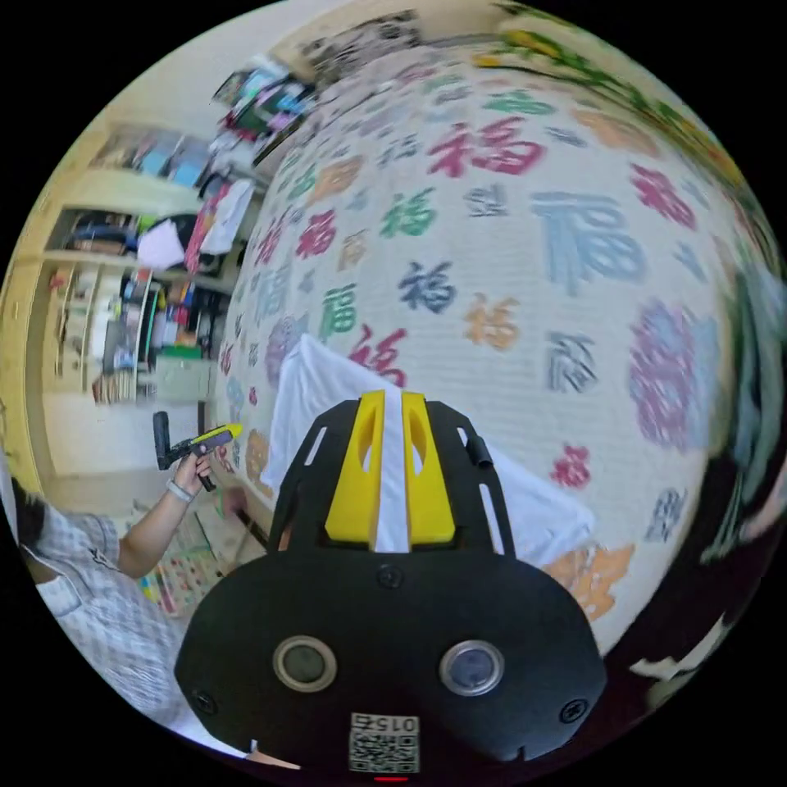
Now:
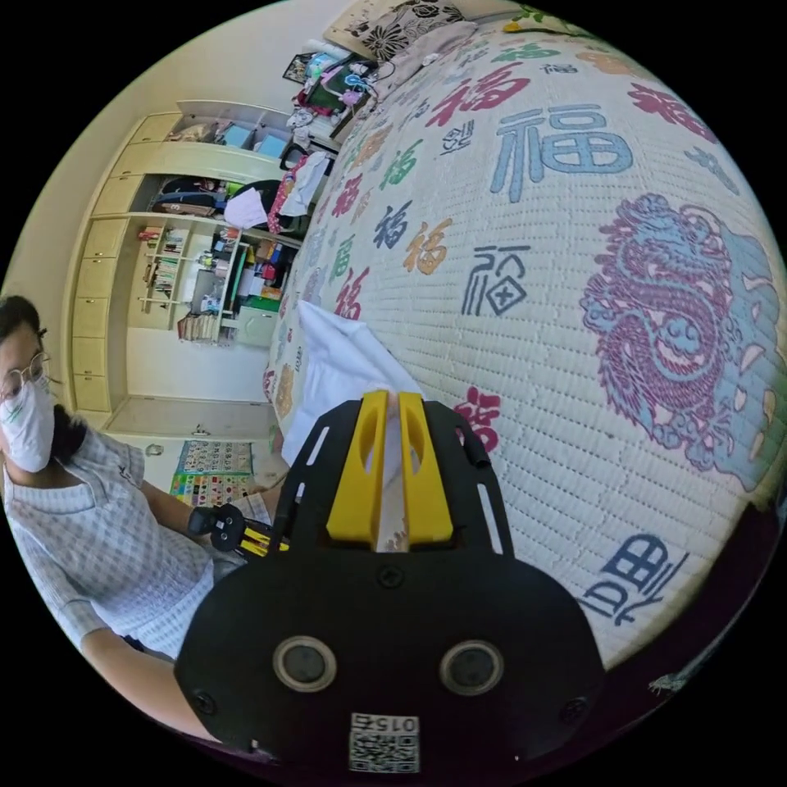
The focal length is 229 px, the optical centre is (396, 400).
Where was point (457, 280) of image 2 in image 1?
[538, 361]
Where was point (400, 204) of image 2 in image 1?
[432, 263]
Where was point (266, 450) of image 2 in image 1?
[215, 516]
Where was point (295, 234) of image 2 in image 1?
[214, 273]
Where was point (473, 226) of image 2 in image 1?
[543, 312]
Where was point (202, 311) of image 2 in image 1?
[115, 368]
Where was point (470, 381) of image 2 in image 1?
[564, 442]
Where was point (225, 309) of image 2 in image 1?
[140, 363]
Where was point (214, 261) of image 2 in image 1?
[124, 308]
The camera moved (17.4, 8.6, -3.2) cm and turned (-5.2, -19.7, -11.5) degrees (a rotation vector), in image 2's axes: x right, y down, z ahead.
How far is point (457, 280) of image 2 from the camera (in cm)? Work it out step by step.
Same point in image 1: (538, 361)
Lens distortion: too large to triangulate
Estimated depth ≈ 18.5 cm
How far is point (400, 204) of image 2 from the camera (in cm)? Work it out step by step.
Same point in image 1: (432, 263)
Lens distortion: too large to triangulate
Estimated depth ≈ 25.9 cm
